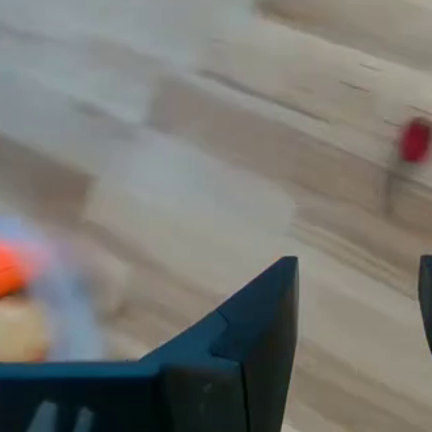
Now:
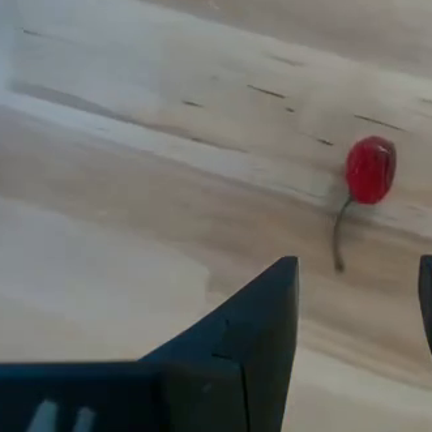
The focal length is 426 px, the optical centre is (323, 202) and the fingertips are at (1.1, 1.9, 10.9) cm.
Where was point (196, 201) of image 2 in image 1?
[295, 153]
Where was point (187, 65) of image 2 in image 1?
[305, 66]
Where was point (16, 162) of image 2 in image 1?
[187, 118]
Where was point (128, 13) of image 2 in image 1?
[274, 32]
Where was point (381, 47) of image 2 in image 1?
out of view
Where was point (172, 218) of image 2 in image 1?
[278, 163]
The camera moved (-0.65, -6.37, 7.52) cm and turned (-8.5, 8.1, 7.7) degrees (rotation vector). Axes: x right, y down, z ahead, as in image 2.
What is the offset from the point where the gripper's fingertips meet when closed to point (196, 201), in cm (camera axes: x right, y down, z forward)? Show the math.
Same point in image 1: (295, 153)
Lens distortion: small
Corrected for the turn = (295, 153) rotated by (8.5, -8.1, -7.7) degrees = (221, 94)
Disparity in y = 94 - 201 = -107 px
Pixels from centre = 94 - 202 = -108 px
Depth = (focal length * move down - pixels from centre * move ahead) / disparity = (426 * (-6.37) - (-108) * 7.52) / (-107) = (-2713.62 - (-812.16)) / (-107) = -1901.46 / (-107) = 17.8 cm
Right of the camera = (x - centre x) * depth / focal length = (196 - 323) * 17.8 / 426 = -5.3 cm
Down from the camera = (y - centre y) * depth / focal length = (201 - 202) * 17.8 / 426 = 0.0 cm
Offset = (right, down, depth) - fingertips = (-5.3, 0.0, 17.8) - (1.1, 1.9, 10.9) = (-6.4, -1.9, 6.9) cm
Between the fingers? no
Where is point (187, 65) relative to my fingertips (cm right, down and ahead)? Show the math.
Same point in image 1: (305, 66)
Lens distortion: small
Corrected for the turn = (305, 66) rotated by (8.5, -8.1, -7.7) degrees = (217, -3)
Disparity in y = -3 - 65 = -68 px
Pixels from centre = -3 - 202 = -205 px
Depth = (focal length * move down - pixels from centre * move ahead) / disparity = (426 * (-6.37) - (-205) * 7.52) / (-68) = (-2713.62 - (-1541.6)) / (-68) = -1172.02 / (-68) = 17.2 cm
Right of the camera = (x - centre x) * depth / focal length = (187 - 323) * 17.2 / 426 = -5.5 cm
Down from the camera = (y - centre y) * depth / focal length = (65 - 202) * 17.2 / 426 = -5.5 cm
Offset = (right, down, depth) - fingertips = (-5.5, -5.5, 17.2) - (1.1, 1.9, 10.9) = (-6.6, -7.4, 6.3) cm
Between the fingers? no
